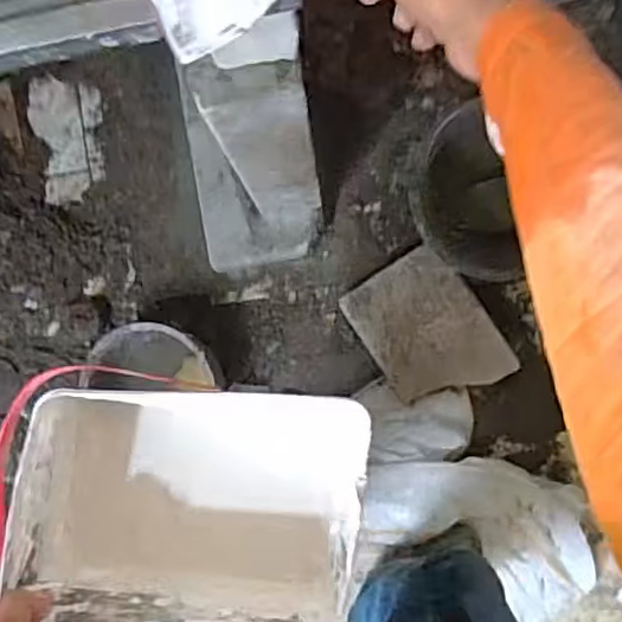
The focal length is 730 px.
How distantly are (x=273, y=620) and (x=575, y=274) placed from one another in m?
0.327

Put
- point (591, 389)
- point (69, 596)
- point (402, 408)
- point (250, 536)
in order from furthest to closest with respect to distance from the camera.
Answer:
point (402, 408) → point (250, 536) → point (69, 596) → point (591, 389)

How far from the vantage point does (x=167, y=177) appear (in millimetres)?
1359

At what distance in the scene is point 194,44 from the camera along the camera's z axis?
0.478m

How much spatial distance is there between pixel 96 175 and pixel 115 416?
2.850ft

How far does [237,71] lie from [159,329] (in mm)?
694

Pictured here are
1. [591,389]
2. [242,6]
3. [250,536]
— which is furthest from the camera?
[250,536]

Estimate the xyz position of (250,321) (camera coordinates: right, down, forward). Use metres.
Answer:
(-0.113, 0.021, 1.336)

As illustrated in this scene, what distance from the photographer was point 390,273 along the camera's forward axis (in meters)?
1.251

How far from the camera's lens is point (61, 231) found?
135.8 centimetres

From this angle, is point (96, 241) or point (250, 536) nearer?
point (250, 536)

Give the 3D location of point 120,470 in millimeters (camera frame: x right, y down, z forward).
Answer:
(-166, 139, 623)

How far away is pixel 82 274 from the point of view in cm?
135.7

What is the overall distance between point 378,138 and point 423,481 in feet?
2.024

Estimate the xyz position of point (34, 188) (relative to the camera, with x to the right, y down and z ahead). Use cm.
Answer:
(-52.4, -23.0, 137.0)

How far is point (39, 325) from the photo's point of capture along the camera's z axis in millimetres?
1359

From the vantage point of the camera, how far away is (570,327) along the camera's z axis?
13.04 inches

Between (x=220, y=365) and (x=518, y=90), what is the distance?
3.326ft

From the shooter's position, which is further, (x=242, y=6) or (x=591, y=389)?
(x=242, y=6)

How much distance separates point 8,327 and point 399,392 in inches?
29.15

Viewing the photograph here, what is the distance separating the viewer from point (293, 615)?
1.723 feet

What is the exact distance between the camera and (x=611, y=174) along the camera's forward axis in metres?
0.318

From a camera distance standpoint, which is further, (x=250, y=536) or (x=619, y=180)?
(x=250, y=536)
